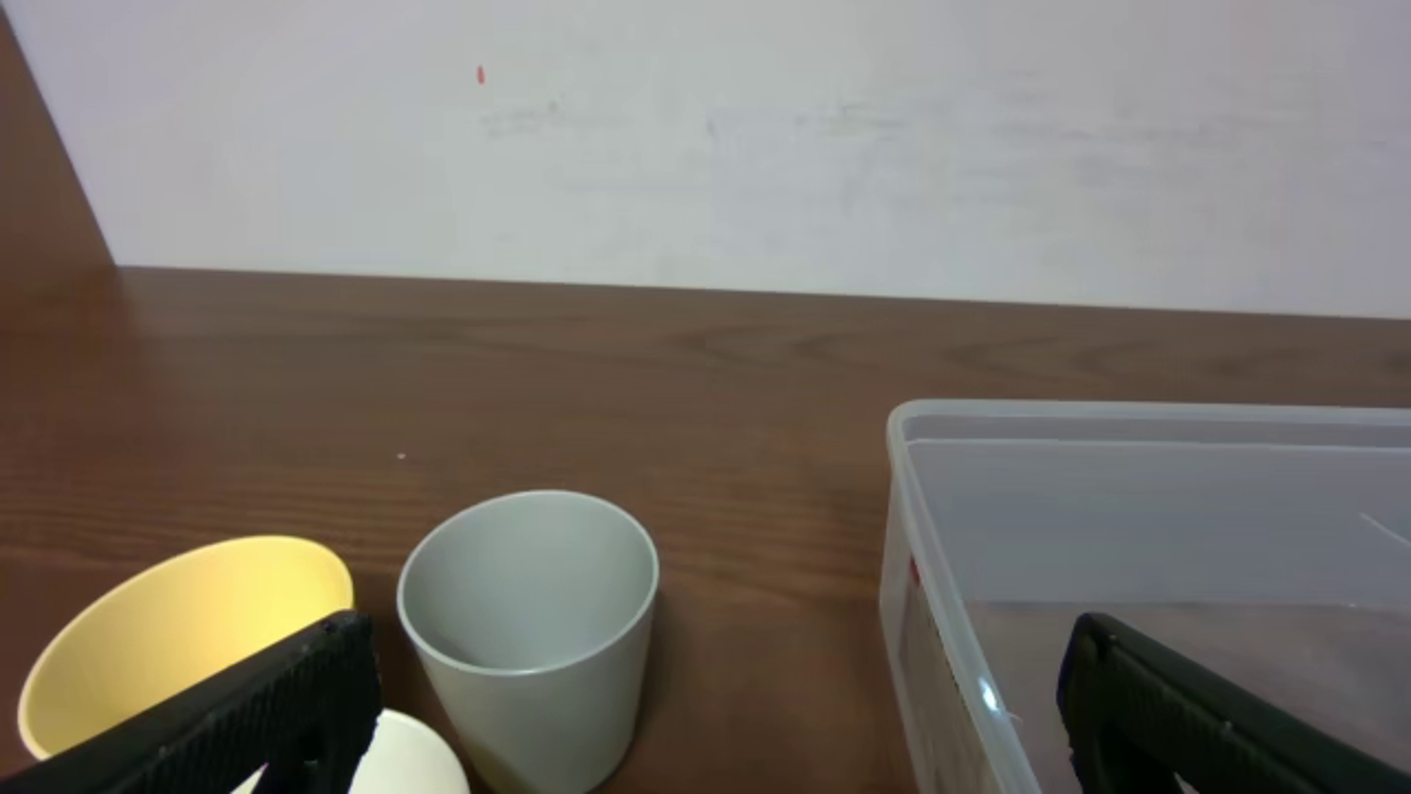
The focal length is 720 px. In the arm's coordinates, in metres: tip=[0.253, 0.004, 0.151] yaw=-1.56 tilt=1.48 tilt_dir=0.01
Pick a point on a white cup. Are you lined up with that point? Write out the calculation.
White cup: pixel (525, 587)
Where the gripper would land, going straight down: below the picture
Error right in the picture: about -0.065 m
Error up in the picture: about 0.126 m
Picture right, in the arm's axes = (cos(yaw), sin(yaw)) = (cos(-1.56), sin(-1.56)) = (0.011, -1.000)
Picture up, in the arm's axes = (-sin(yaw), cos(yaw)) = (1.000, 0.011)
Move = error right * picture right + error up * picture up = -0.065 * (0.011, -1.000) + 0.126 * (1.000, 0.011) = (0.125, 0.066) m
New position = tip + move = (0.253, 0.004) + (0.125, 0.066) = (0.378, 0.070) m
Distance to move = sqrt(0.125^2 + 0.066^2) = 0.141 m
Lined up (within 0.02 m)? 0.141 >= 0.02, so no
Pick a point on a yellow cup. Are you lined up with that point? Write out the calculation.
Yellow cup: pixel (212, 605)
Where the gripper would land, going straight down: below the picture
Error right in the picture: about -0.157 m
Error up in the picture: about 0.096 m
Picture right, in the arm's axes = (cos(yaw), sin(yaw)) = (cos(-1.56), sin(-1.56)) = (0.011, -1.000)
Picture up, in the arm's axes = (-sin(yaw), cos(yaw)) = (1.000, 0.011)
Move = error right * picture right + error up * picture up = -0.157 * (0.011, -1.000) + 0.096 * (1.000, 0.011) = (0.094, 0.158) m
New position = tip + move = (0.253, 0.004) + (0.094, 0.158) = (0.347, 0.162) m
Distance to move = sqrt(0.094^2 + 0.158^2) = 0.184 m
Lined up (within 0.02 m)? 0.184 >= 0.02, so no
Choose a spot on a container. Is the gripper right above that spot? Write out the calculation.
Container: pixel (1198, 519)
Where the gripper would land, going straight down: below the picture
Error right in the picture: about 0.221 m
Error up in the picture: about 0.180 m
Picture right, in the arm's axes = (cos(yaw), sin(yaw)) = (cos(-1.56), sin(-1.56)) = (0.011, -1.000)
Picture up, in the arm's axes = (-sin(yaw), cos(yaw)) = (1.000, 0.011)
Move = error right * picture right + error up * picture up = 0.221 * (0.011, -1.000) + 0.180 * (1.000, 0.011) = (0.182, -0.219) m
New position = tip + move = (0.253, 0.004) + (0.182, -0.219) = (0.435, -0.215) m
Distance to move = sqrt(0.182^2 + (-0.219)^2) = 0.285 m
Lined up (within 0.02 m)? 0.285 >= 0.02, so no
